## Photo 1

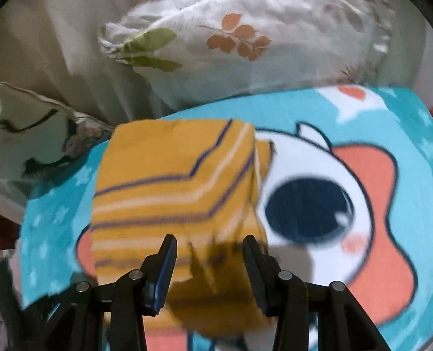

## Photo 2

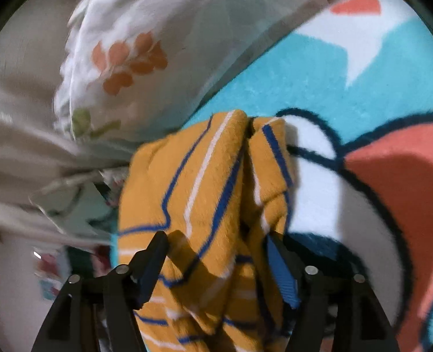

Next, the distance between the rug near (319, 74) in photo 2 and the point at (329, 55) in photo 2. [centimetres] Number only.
2.2
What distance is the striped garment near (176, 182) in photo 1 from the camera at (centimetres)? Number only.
17.8
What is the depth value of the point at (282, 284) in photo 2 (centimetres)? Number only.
7.1
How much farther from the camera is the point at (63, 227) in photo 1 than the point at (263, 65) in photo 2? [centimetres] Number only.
12.5
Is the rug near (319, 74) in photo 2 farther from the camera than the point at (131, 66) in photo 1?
no
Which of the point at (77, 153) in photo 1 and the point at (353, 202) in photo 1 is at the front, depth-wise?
point at (353, 202) in photo 1
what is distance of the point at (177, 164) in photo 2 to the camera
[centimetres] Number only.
13.0
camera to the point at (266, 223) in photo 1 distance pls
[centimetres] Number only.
19.6
